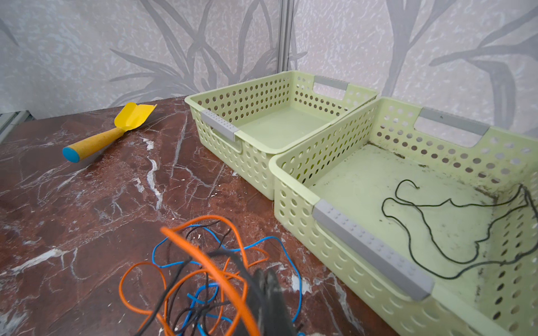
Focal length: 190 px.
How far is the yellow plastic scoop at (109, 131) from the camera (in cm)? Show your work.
Real span ~ 19.5 cm
Endpoints: (68, 160), (147, 105)
Span in pixels = sqrt((147 - 68)**2 + (160 - 105)**2) = 96 px
Distance = focal length * real span / span in pixels = 190 * 19.5 / 96 = 38.6 cm
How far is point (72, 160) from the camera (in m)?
0.289
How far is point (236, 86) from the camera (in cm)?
36.8
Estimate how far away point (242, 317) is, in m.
0.065
